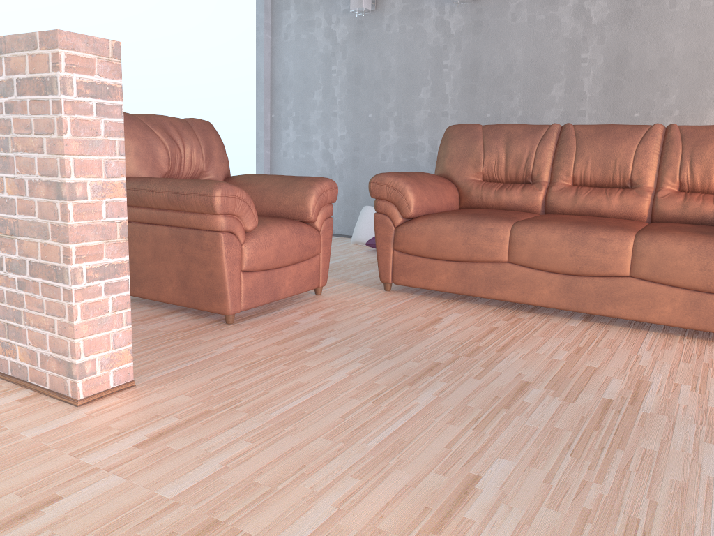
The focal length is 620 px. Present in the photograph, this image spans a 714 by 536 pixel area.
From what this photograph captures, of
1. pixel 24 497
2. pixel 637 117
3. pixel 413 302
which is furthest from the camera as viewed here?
pixel 637 117

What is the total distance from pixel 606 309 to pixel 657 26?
7.68 feet

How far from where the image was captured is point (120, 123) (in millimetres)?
1835

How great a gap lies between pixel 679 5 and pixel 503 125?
1463 millimetres

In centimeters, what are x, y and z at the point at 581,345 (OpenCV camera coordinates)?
(93, 32, 258)

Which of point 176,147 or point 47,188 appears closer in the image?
point 47,188

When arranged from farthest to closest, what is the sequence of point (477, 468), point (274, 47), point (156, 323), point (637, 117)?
1. point (274, 47)
2. point (637, 117)
3. point (156, 323)
4. point (477, 468)

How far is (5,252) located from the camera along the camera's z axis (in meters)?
1.91

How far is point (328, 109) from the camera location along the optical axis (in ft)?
18.0

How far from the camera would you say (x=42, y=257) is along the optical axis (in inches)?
71.4

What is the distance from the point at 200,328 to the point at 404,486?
4.78 feet

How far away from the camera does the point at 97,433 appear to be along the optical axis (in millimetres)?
1661

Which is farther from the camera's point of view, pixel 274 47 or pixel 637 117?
pixel 274 47

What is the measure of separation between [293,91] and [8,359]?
4172 mm

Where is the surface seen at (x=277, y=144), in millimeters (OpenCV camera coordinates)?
(-747, -1168, 5834)

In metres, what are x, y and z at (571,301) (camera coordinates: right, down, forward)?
(1.01, 0.16, 2.93)

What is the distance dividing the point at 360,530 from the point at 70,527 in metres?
0.59

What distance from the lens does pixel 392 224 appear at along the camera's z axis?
337 centimetres

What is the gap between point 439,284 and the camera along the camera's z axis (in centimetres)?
326

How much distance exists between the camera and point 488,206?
12.1 ft

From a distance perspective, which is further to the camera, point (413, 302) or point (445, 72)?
point (445, 72)

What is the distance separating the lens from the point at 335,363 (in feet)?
7.43

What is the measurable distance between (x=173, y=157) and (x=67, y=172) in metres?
1.45
